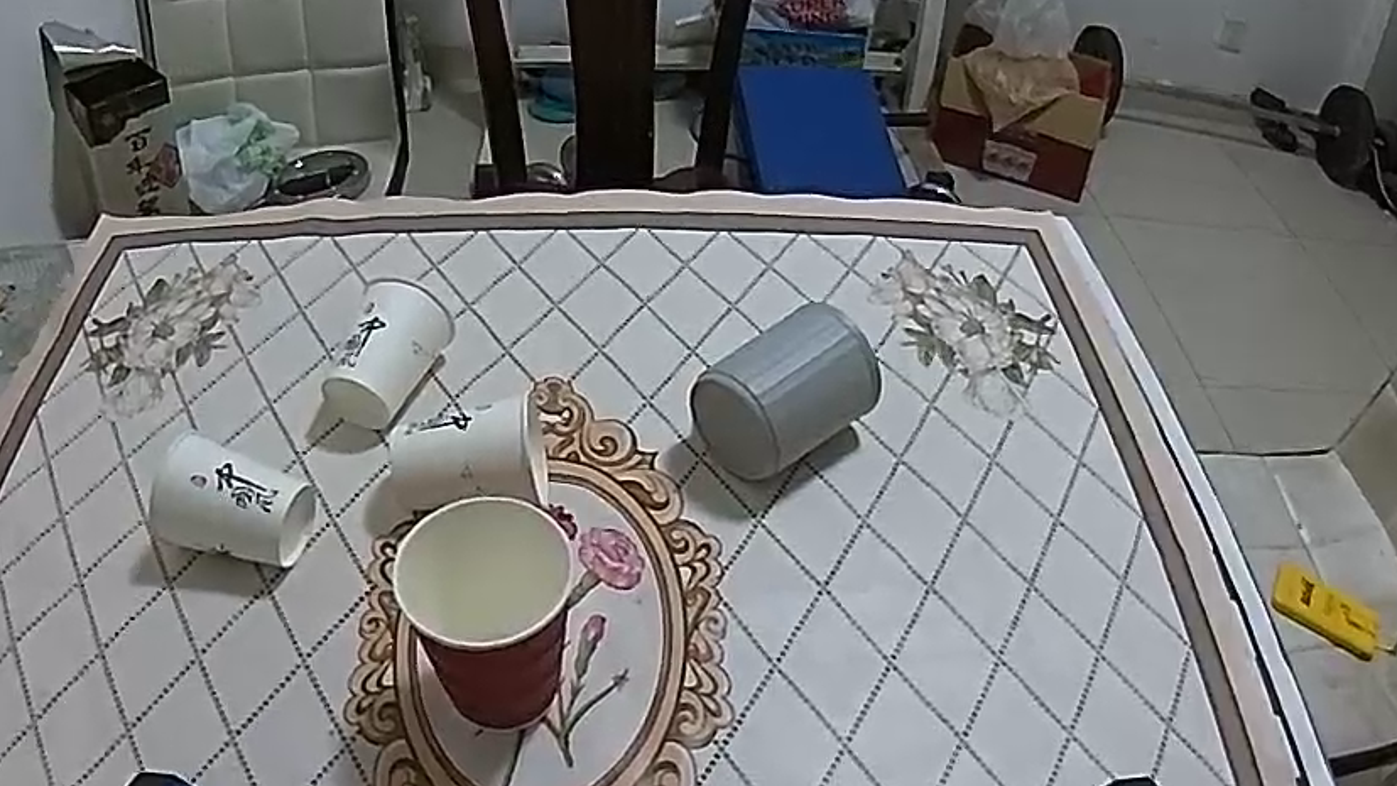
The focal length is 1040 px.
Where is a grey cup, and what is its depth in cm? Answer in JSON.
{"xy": [803, 379], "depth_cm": 63.4}
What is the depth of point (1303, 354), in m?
1.919
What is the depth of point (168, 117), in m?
1.187
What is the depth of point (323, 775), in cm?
52.7
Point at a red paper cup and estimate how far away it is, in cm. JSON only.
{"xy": [483, 568], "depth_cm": 49.5}
